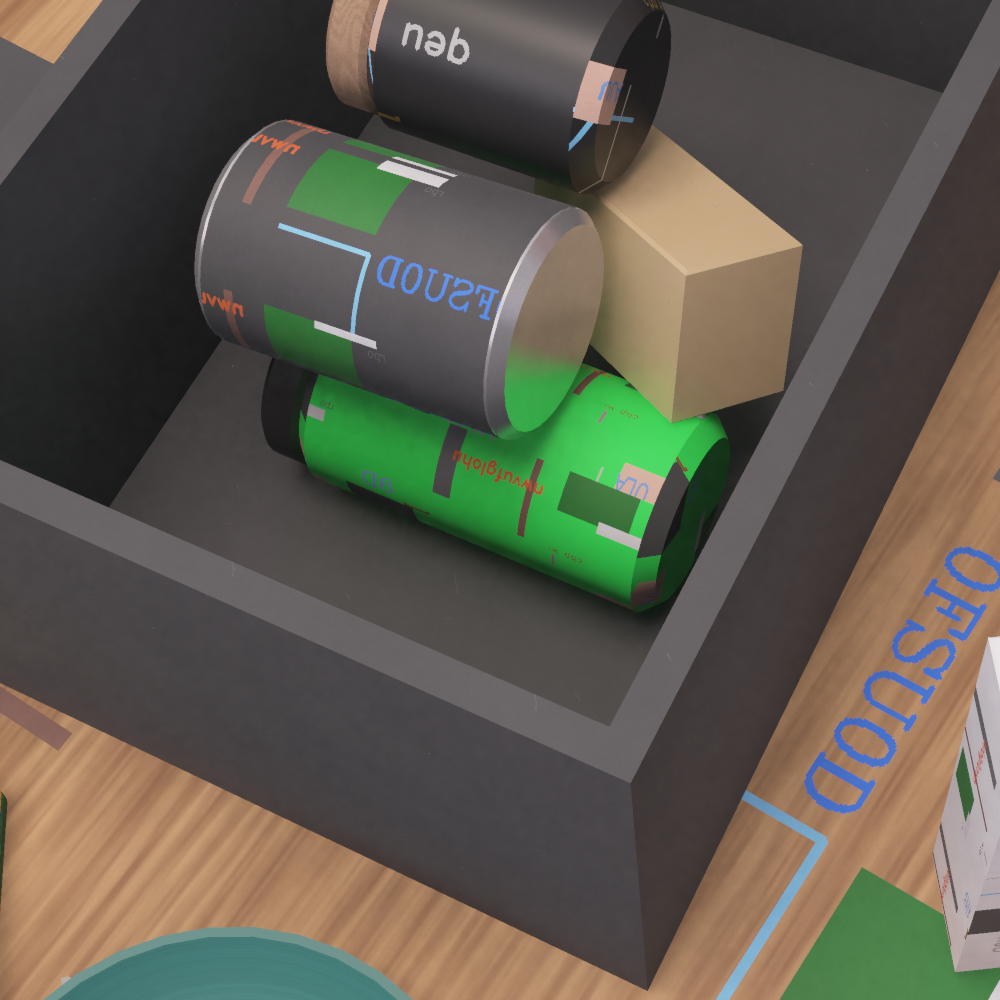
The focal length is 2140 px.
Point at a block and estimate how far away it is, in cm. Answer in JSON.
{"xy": [689, 283], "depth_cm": 65.4}
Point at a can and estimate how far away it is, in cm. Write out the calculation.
Position in the image: (400, 276)
Edges: (204, 211), (589, 339)
Size in the image = √((589 − 204)² + (339 − 211)²) = 406 px
Real size ≈ 12.7 cm
Depth = focal length × real size / size in the image = 2140 × 12.7 / 406 = 66.9 cm
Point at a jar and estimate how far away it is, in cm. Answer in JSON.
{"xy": [531, 493], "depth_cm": 68.7}
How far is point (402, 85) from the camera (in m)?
0.667
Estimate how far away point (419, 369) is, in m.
0.638
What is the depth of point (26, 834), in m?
0.711
